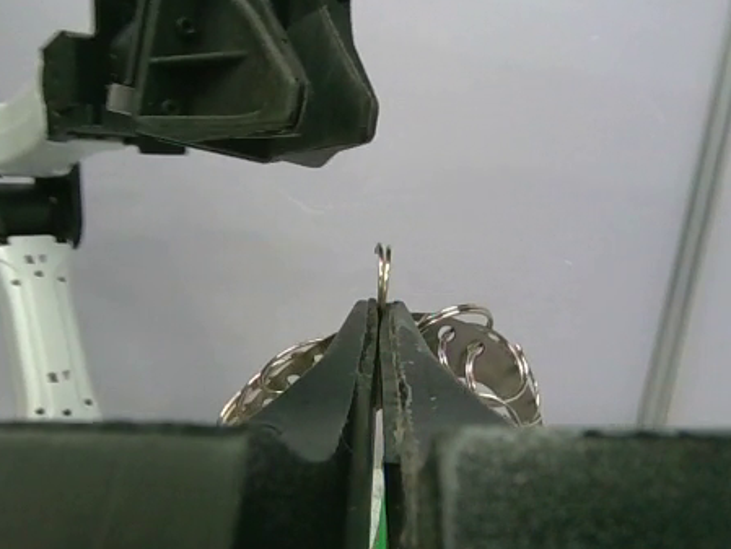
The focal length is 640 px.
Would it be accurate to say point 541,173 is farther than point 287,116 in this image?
Yes

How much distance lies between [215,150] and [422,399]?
17.2cm

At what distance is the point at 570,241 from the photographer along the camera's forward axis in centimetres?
88.3

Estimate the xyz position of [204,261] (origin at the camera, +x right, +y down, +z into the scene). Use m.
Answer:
(-0.194, -0.016, 0.777)

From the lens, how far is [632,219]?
0.896 metres

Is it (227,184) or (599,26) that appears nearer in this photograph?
(227,184)

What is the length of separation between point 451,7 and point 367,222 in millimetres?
286

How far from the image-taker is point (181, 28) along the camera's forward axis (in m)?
0.220

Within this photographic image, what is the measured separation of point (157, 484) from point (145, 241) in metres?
0.765

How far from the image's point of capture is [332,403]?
88 mm

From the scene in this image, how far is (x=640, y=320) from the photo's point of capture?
3.093 ft

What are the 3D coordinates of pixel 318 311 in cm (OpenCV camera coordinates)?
(-6.0, 4.7, 82.6)

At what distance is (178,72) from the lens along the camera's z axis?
0.729ft

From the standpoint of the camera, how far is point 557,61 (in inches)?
31.86

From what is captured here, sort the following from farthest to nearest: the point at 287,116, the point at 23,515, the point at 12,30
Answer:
1. the point at 12,30
2. the point at 287,116
3. the point at 23,515

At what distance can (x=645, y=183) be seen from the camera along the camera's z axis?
88.5cm

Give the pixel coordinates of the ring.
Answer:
[383, 264]

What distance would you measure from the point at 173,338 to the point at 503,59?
1.775 feet
